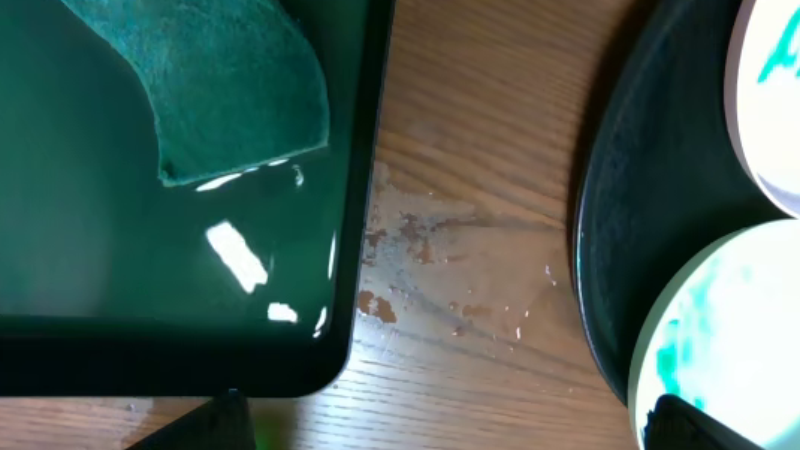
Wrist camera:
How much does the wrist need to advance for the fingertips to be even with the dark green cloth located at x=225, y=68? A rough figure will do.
About 0.11 m.
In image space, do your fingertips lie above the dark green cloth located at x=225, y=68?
No.
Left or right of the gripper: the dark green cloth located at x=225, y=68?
I'm going with left.
